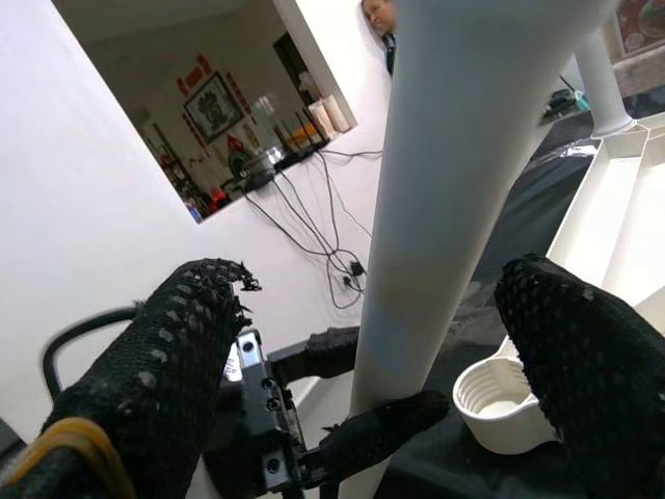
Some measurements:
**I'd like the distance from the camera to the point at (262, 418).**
172 millimetres.

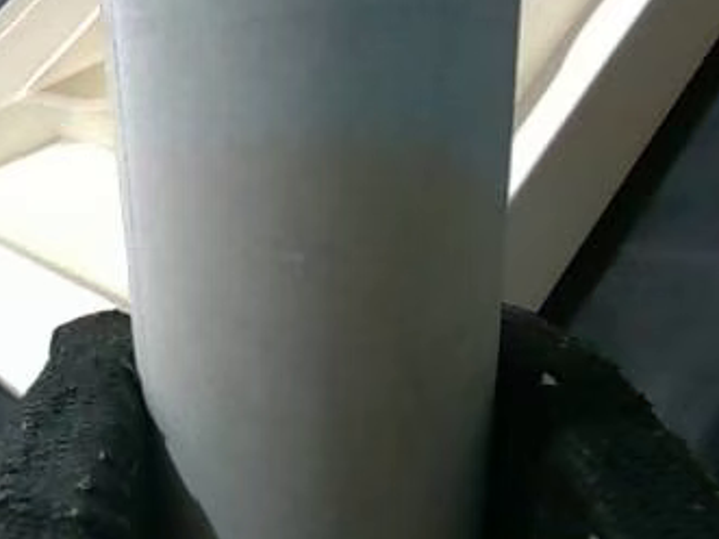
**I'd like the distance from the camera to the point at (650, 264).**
190 millimetres.

